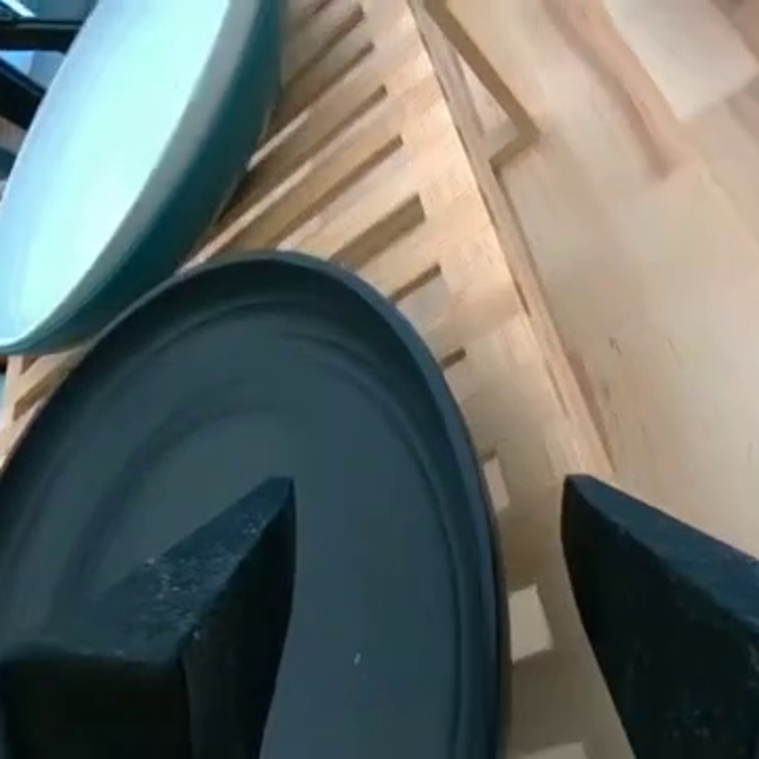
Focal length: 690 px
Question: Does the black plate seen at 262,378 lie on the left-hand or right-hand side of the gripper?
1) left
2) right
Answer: 1

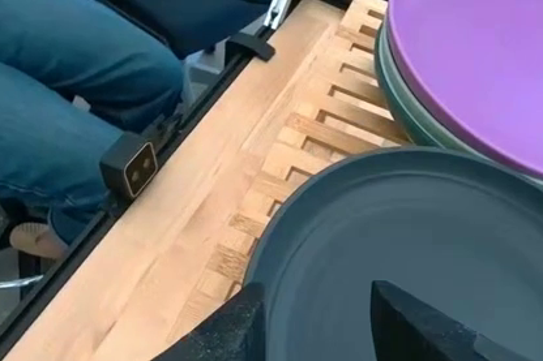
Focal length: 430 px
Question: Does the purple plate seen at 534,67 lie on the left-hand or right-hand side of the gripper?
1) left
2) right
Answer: 2

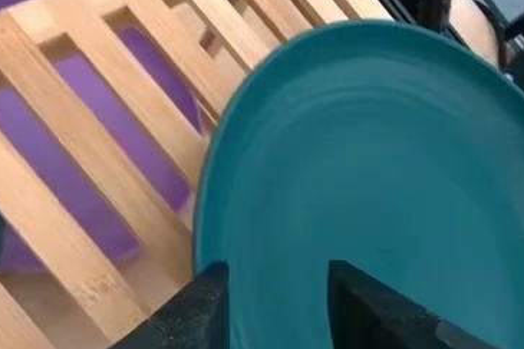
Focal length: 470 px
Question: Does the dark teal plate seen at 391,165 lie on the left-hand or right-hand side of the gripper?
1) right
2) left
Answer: 1

